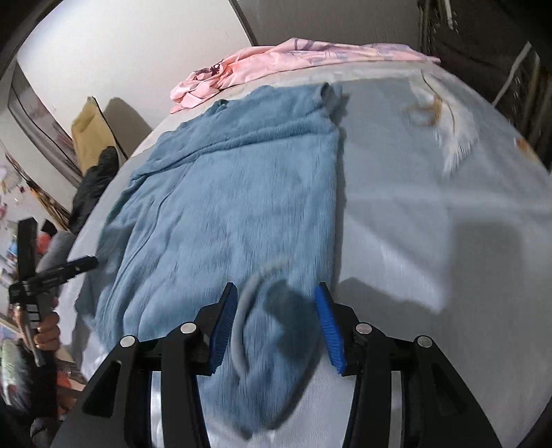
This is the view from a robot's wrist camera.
Q1. How far from the camera would you say the spot at (371, 82) is (cm)? Number only.
A1. 30.1

Q2. What is the distance between the camera and the spot at (289, 366) (cm)? Number only.
A2. 10.9

Q3. Can you estimate how far the spot at (324, 409) is from the spot at (350, 196) (cm)? Number only.
A3. 16.7

Q4. Depth-wise, which is further back, the spot at (350, 196) or the spot at (324, 409)?
A4. spot at (350, 196)

Q5. Distance of the spot at (289, 366) relative to the spot at (215, 225) (cm)? Number only.
A5. 13.3

Q6. The spot at (379, 321) and the spot at (371, 82): distance (cm)? Number only.
A6. 41.3

Q7. How far into the scene is the spot at (347, 302), counting from the camera (cm)? Number only.
A7. 13.0

